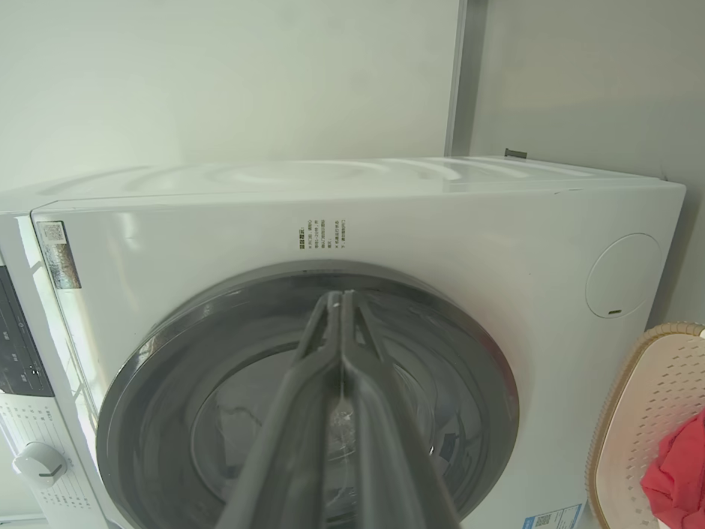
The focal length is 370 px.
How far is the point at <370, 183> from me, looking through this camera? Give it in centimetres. 44.4 centimetres
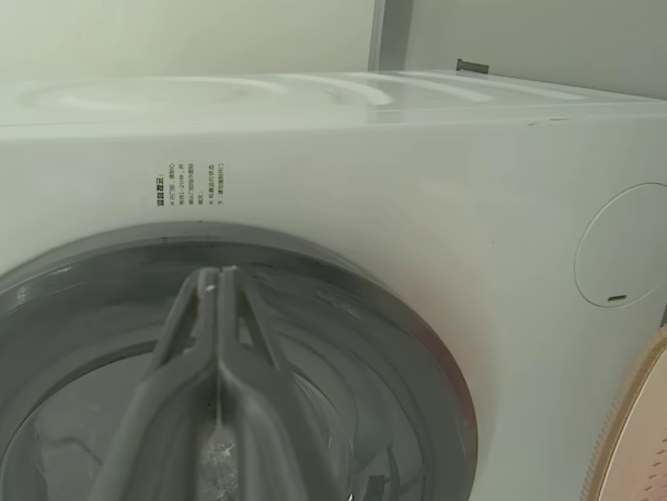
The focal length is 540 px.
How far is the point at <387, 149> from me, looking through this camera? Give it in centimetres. 39.7 centimetres
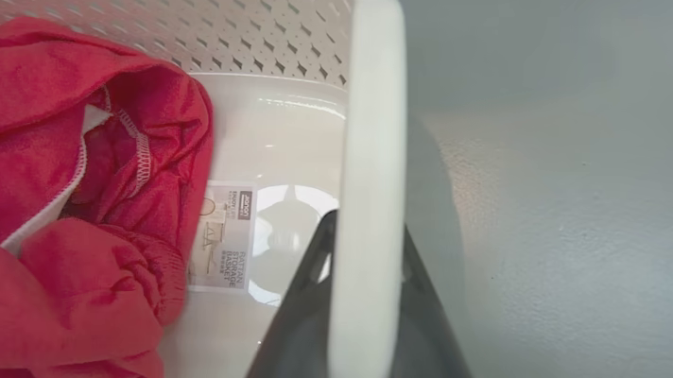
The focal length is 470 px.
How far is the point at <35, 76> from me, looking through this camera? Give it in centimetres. 21.4 centimetres
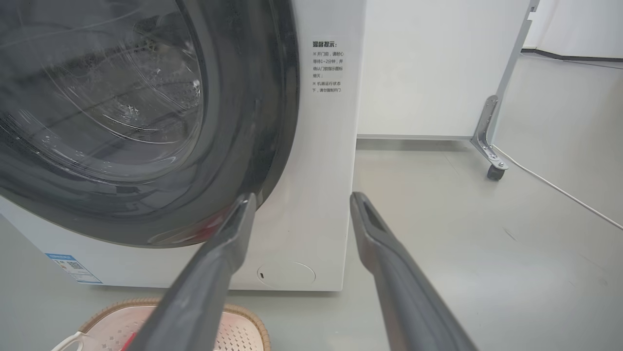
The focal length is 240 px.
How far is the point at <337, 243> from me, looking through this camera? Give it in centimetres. 40.4 centimetres
